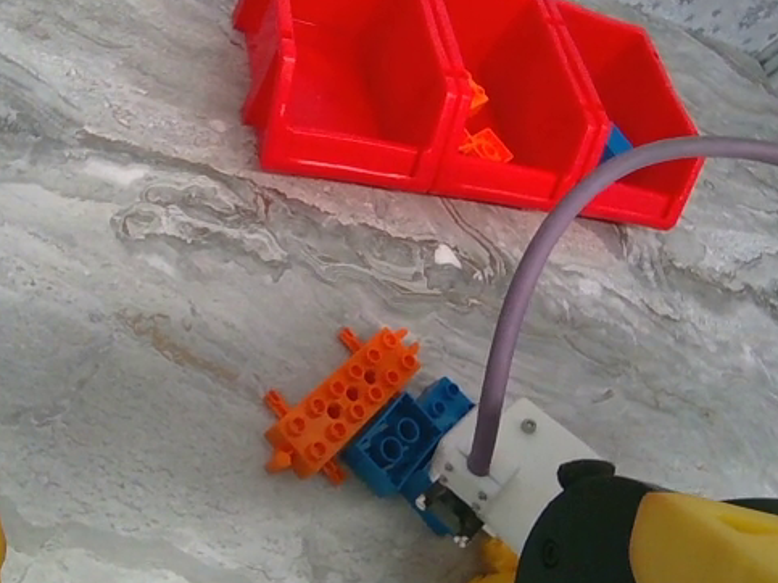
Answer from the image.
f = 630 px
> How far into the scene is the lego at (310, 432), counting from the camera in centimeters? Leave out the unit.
32.3
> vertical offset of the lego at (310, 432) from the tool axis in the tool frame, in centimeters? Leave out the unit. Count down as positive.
13.0
